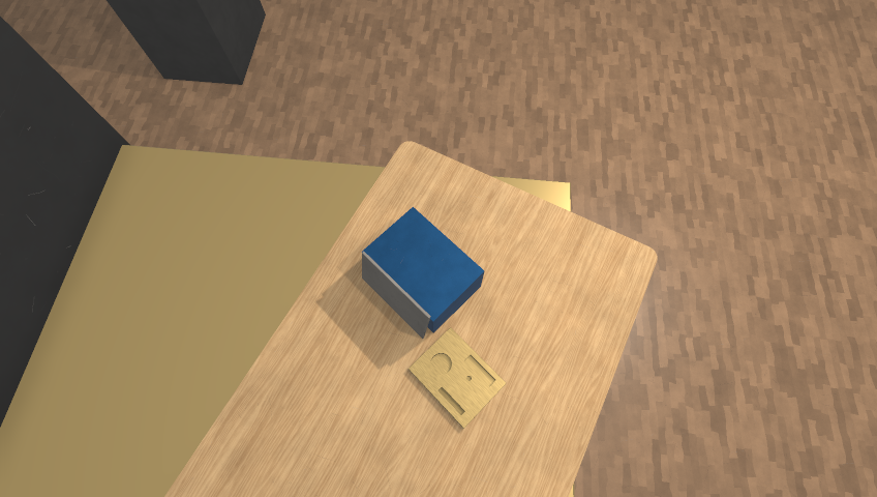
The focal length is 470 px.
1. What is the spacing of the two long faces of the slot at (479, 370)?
0.5in
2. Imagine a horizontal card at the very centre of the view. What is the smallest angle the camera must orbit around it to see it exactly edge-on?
67°
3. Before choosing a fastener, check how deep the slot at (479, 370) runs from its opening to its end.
0.2in
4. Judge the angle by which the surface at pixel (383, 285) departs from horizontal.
79°
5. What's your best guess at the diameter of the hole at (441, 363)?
1.2in
